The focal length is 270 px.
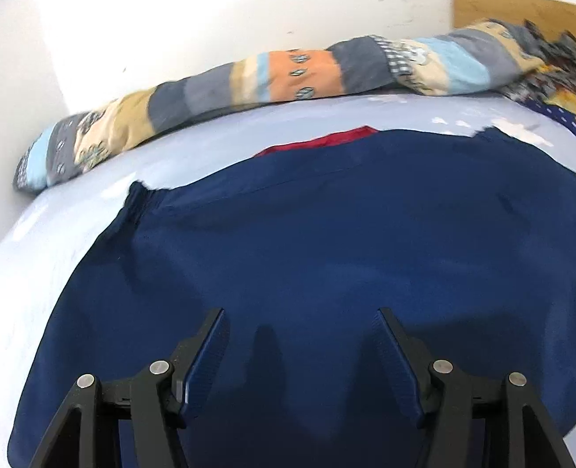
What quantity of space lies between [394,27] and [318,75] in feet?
2.680

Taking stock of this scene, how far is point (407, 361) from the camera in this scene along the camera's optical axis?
0.074 metres

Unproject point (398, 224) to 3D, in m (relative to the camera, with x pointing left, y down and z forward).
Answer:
(-0.079, -0.007, 0.182)

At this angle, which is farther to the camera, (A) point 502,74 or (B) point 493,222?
(A) point 502,74

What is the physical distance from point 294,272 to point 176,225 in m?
0.135

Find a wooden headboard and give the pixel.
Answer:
(570, 21)

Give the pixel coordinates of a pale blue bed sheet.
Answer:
[61,255]

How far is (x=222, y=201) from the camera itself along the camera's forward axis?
0.258m

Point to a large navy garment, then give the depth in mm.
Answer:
(326, 246), 185 mm

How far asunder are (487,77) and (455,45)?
15.8cm

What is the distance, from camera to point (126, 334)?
6.64 inches

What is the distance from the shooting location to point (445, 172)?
0.709 ft

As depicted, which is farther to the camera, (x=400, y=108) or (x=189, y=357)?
(x=400, y=108)

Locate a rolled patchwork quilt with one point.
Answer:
(260,78)

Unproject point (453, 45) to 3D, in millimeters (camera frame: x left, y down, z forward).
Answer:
(-475, -563, 546)

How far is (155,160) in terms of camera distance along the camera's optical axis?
1.634 ft

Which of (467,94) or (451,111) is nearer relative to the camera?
(451,111)

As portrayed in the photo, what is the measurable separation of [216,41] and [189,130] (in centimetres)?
64.0

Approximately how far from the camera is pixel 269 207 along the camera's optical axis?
0.232m

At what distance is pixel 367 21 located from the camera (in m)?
0.912

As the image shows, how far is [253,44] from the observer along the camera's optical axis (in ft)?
3.124
